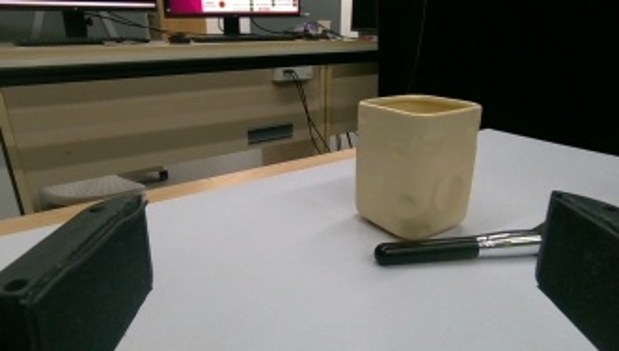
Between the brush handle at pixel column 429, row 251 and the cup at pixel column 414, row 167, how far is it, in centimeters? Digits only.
6.5

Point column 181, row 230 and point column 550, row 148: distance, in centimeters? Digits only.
54.6

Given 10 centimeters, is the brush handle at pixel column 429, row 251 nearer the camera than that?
No.

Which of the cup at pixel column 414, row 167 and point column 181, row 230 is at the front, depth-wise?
cup at pixel column 414, row 167

